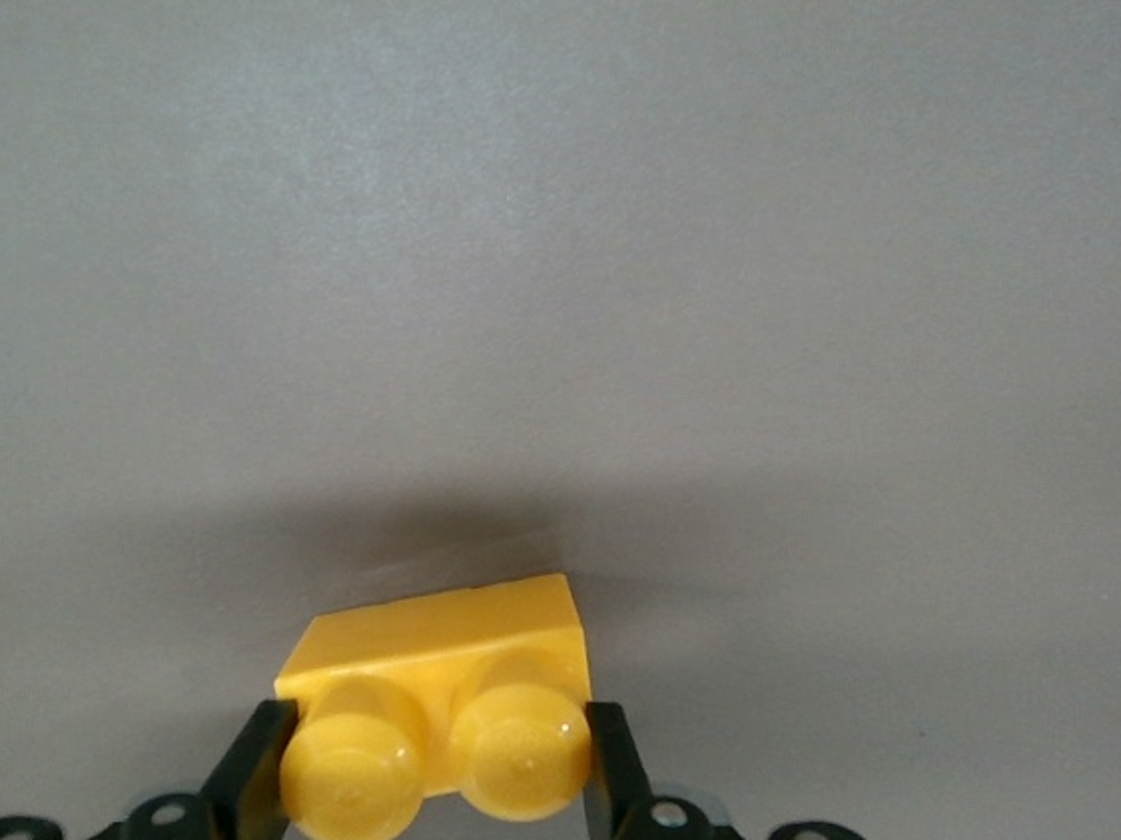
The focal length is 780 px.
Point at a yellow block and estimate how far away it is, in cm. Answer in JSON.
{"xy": [439, 693], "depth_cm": 15.3}
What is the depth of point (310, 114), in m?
0.171
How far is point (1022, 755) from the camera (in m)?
0.201
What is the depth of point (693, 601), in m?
0.191
